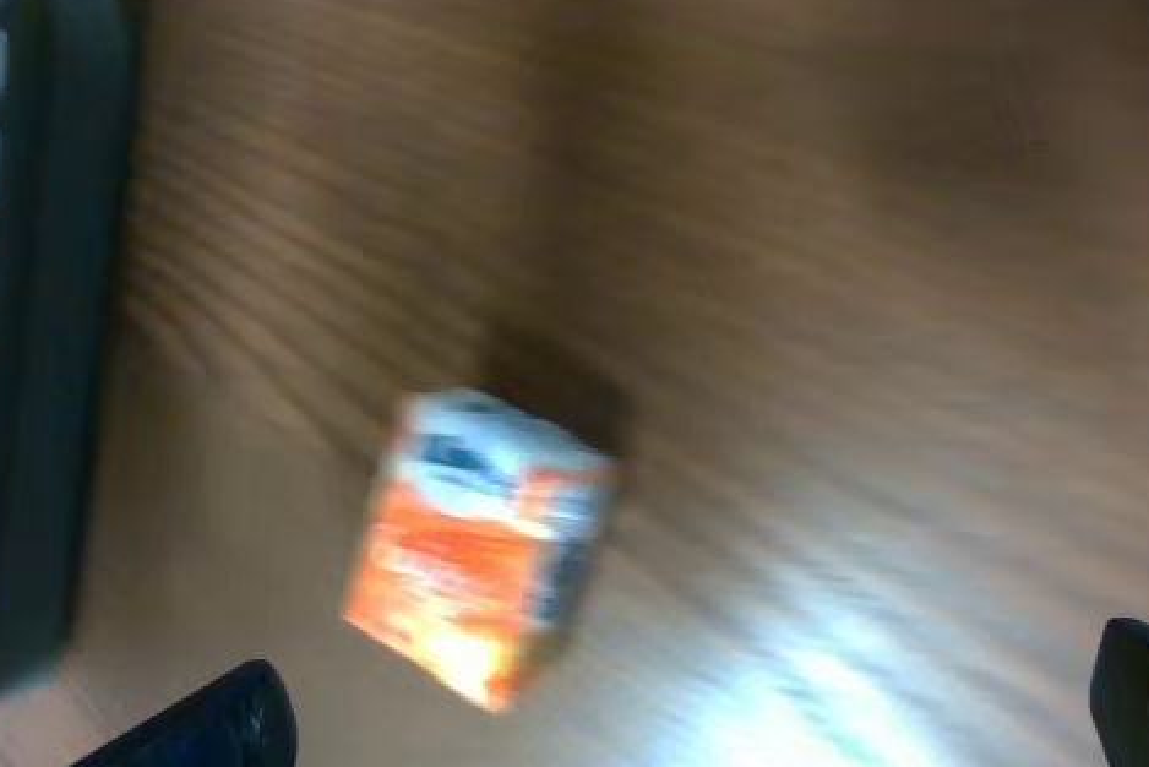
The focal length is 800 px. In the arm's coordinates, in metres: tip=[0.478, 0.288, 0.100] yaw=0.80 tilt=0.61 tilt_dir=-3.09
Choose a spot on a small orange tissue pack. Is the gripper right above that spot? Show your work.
Small orange tissue pack: at (493, 486)
Spot straight below the gripper: (873, 555)
Error right in the picture ~ -0.091 m
Error up in the picture ~ 0.015 m
Picture right, in the arm's axes = (cos(yaw), sin(yaw)) = (cos(0.80), sin(0.80)) = (0.697, 0.717)
Picture up, in the arm's axes = (-sin(yaw), cos(yaw)) = (-0.717, 0.697)
Move = error right * picture right + error up * picture up = -0.091 * (0.697, 0.717) + 0.015 * (-0.717, 0.697) = (-0.074, -0.055) m
New position = tip + move = (0.478, 0.288) + (-0.074, -0.055) = (0.404, 0.233) m
Distance to move = sqrt((-0.074)**2 + (-0.055)**2) = 0.092 m
Lined up (within 0.02 m)? 0.092 >= 0.02, so no
